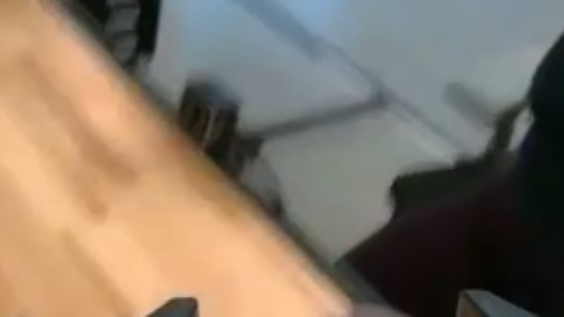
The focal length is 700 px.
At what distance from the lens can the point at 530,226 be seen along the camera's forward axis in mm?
730

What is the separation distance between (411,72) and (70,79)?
1.779 meters

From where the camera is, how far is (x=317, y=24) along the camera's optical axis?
2504mm

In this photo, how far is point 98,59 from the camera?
712 mm

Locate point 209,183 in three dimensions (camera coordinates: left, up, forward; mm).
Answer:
(61, -21, 578)

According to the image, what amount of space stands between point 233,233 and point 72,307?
13.9cm

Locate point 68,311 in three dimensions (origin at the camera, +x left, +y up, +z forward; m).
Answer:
(0.137, -0.098, 0.439)

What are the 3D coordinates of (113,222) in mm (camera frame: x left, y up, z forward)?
(125, -48, 516)

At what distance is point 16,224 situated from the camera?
49.4 centimetres

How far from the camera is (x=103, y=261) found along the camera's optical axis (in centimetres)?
48.0

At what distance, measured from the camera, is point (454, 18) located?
2803 millimetres

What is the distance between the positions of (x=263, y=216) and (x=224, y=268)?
7.2 centimetres

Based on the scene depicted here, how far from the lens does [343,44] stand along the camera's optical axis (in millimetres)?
2407

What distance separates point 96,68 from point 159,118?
0.104 metres

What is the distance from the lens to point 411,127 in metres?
2.094

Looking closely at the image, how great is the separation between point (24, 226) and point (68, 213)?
0.109 ft

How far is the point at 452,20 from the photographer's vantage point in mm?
2777
